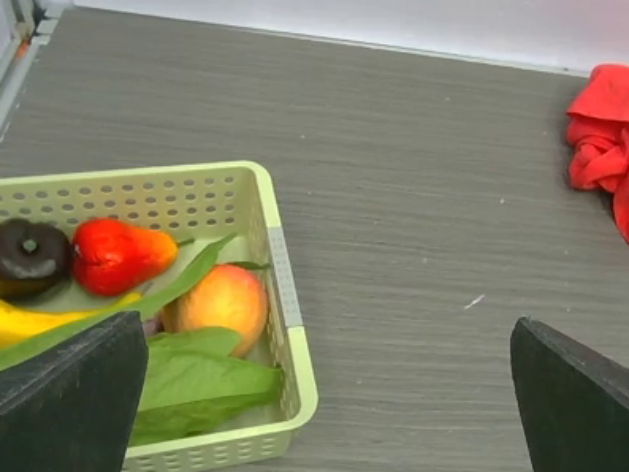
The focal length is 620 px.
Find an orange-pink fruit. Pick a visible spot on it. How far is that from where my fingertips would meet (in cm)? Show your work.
Where the fingertips would meet: pixel (327, 328), depth ≈ 14.9 cm
Orange-pink fruit: pixel (228, 298), depth ≈ 41.1 cm
Ahead = object depth − fingertip depth = 41.1 − 14.9 = 26.2 cm
Right of the fingertips ≈ -6.9 cm
Down from the fingertips ≈ 1.0 cm
Distance = √(ahead² + right² + down²) = √(26.2² + (-6.9)² + 1.0²) = 27.1 cm
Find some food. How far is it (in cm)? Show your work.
Pixel: (24, 255)
Edges: (25, 220), (25, 296)
Apparent size = 296 − 220 = 76 px
Actual size ≈ 5.4 cm
Depth = focal length × actual size ÷ apparent size = 620 × 5.4 ÷ 76 = 44.1 cm
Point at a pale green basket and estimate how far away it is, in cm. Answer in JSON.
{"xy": [203, 203], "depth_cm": 48.4}
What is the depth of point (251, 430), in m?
0.359
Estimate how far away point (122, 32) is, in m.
0.662
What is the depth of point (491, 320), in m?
0.513
